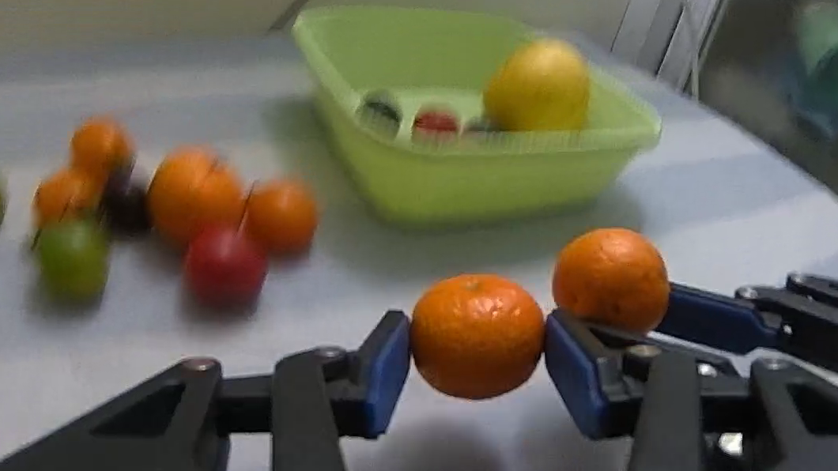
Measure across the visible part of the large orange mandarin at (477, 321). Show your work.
True size: about 3.1 cm
Edges: (477, 274), (477, 399)
Size in the image = 399 - 274 = 125 px
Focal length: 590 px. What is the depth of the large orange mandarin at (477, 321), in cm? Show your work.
Distance = focal length * true size / size in the image = 590 * 3.1 / 125 = 14.6 cm
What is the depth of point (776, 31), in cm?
59.5
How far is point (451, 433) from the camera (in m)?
0.181
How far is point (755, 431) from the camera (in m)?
0.080
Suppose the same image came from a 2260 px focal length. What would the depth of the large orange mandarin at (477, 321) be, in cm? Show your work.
Distance = focal length * true size / size in the image = 2260 * 3.1 / 125 = 56.0 cm
